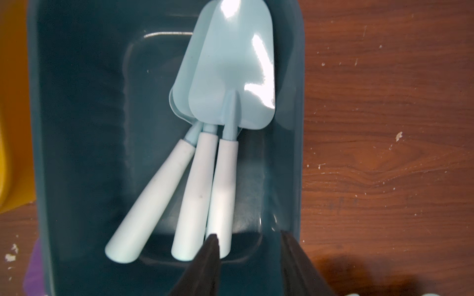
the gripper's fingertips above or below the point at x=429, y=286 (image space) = above
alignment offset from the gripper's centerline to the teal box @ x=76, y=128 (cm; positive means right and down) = (-13, -4)
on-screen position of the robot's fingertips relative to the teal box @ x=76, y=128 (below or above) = below
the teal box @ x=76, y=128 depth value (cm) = 13
